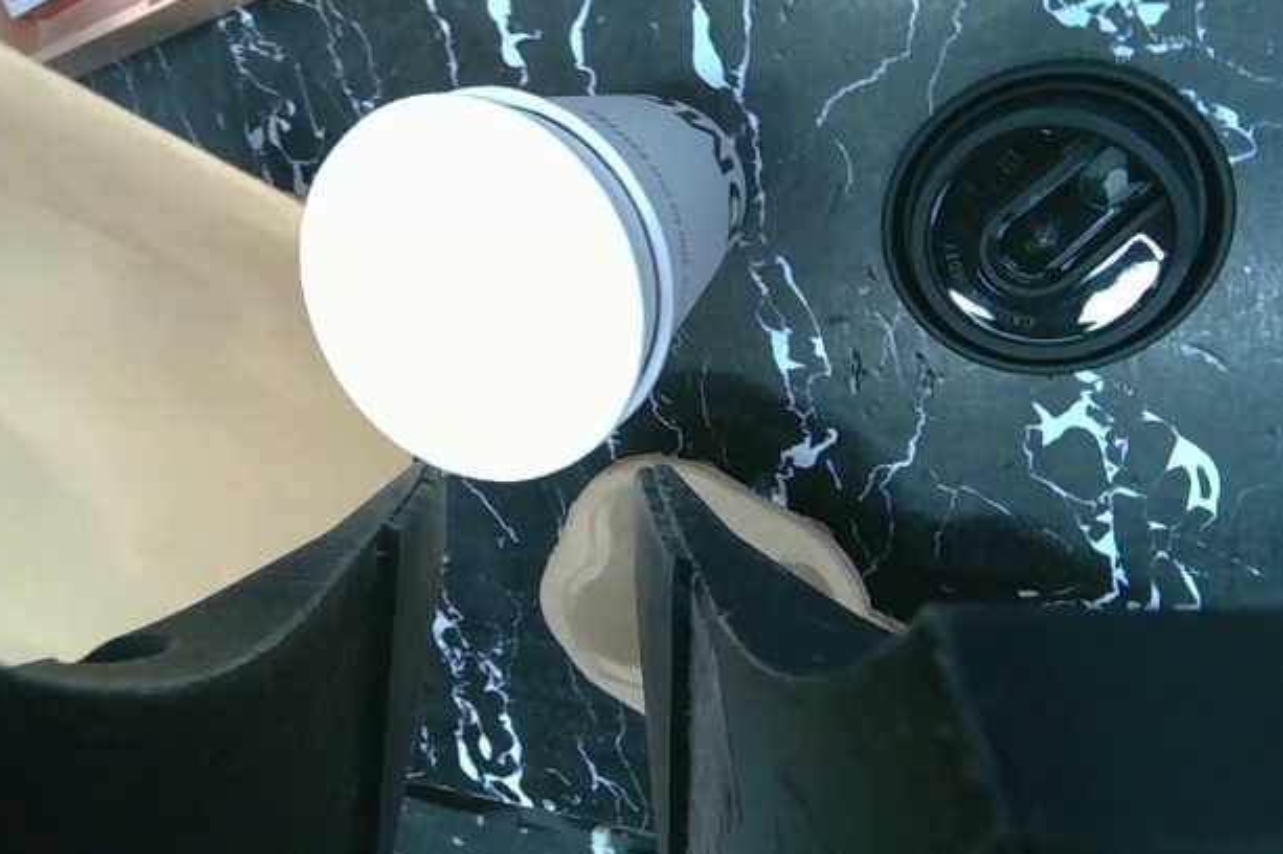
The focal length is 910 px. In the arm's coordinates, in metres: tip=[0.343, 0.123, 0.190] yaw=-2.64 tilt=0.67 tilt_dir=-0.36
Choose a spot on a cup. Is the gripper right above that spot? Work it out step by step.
Cup: at (520, 222)
Spot straight below the gripper: (649, 377)
Offset right in the image ≈ -0.028 m
Offset up in the image ≈ 0.030 m
Image right, in the arm's axes = (cos(yaw), sin(yaw)) = (cos(-2.64), sin(-2.64)) = (-0.877, -0.481)
Image up, in the arm's axes = (-sin(yaw), cos(yaw)) = (0.481, -0.877)
Move = offset right × image right + offset up × image up = -0.028 × (-0.877, -0.481) + 0.030 × (0.481, -0.877) = (0.039, -0.013) m
Goal = tip + move = (0.343, 0.123) + (0.039, -0.013) = (0.382, 0.110) m
Distance to move = √(0.039² + (-0.013)²) = 0.041 m
Lined up (within 0.02 m)? 0.041 ≥ 0.02, so no
